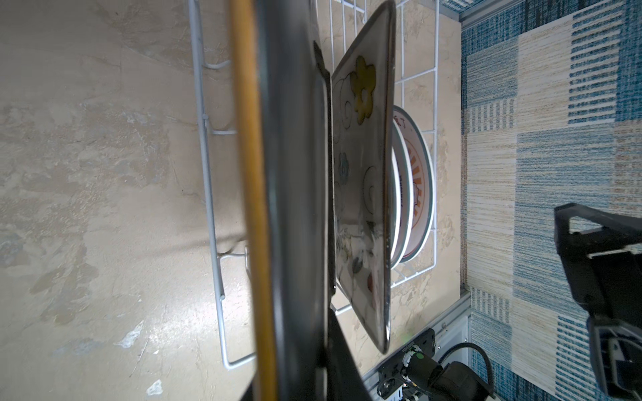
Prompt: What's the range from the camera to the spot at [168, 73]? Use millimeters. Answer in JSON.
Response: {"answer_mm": 257}

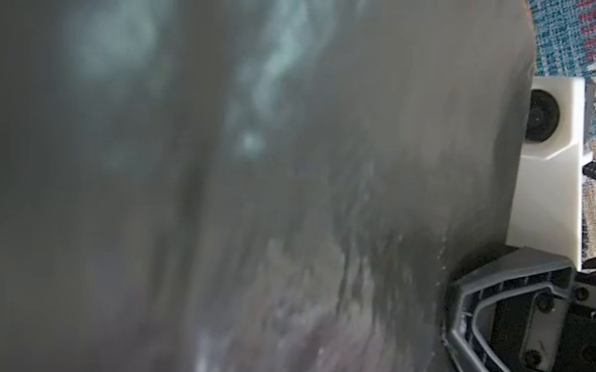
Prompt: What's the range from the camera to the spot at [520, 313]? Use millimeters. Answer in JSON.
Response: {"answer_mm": 192}

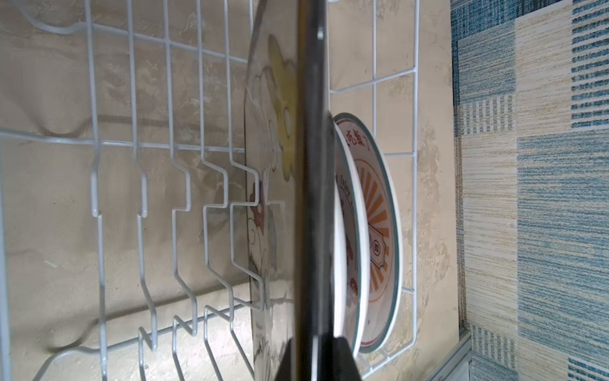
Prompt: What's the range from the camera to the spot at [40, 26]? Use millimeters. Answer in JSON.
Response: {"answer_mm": 211}

